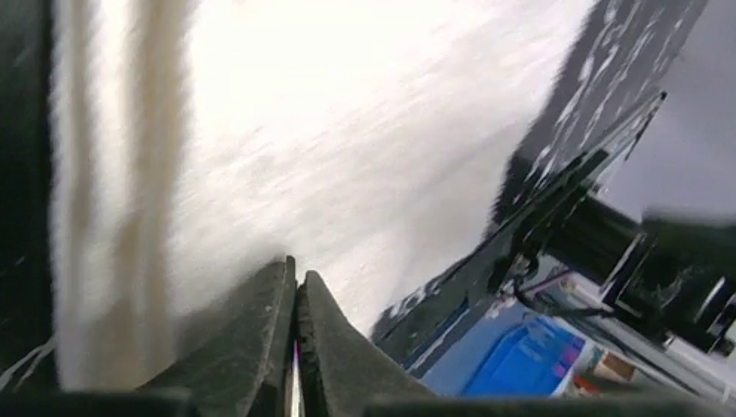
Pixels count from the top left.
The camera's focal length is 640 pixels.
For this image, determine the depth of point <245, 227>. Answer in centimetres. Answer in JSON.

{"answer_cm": 12.5}

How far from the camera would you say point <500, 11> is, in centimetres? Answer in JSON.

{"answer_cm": 16.6}

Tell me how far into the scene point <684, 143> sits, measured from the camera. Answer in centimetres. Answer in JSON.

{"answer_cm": 76.9}

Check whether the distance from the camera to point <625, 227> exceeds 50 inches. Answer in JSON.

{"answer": false}

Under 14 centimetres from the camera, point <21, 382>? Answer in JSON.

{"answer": true}

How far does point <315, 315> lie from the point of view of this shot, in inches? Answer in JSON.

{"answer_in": 4.2}

